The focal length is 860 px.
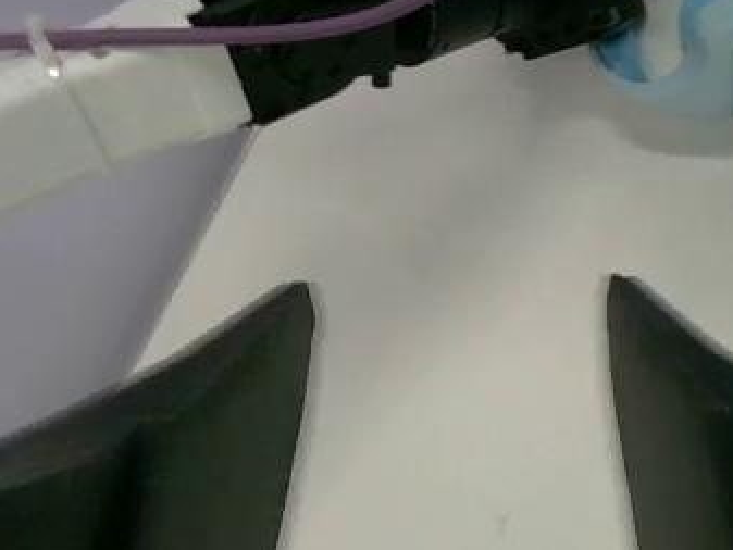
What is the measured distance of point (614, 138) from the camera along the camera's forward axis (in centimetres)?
50.8

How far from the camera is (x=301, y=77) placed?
1.227 feet

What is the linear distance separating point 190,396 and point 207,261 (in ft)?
2.249

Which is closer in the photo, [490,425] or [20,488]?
[20,488]

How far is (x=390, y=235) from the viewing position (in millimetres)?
618

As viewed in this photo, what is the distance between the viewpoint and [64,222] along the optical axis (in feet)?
2.633

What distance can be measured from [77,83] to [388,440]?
11.50 inches

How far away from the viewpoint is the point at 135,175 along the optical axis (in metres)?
0.827

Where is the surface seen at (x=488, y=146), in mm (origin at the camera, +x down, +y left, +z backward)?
(-88, -84, -584)

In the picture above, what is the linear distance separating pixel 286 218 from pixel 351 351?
0.164 metres

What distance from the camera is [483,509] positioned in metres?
0.473

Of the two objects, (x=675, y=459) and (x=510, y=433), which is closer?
(x=675, y=459)

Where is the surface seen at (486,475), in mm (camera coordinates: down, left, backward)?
(109, -67, -480)

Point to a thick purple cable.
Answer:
(225,33)

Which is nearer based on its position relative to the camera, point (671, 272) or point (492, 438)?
point (671, 272)

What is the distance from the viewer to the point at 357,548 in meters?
0.526

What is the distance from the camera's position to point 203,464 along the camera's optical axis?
0.319 ft

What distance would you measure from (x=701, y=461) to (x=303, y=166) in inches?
26.20
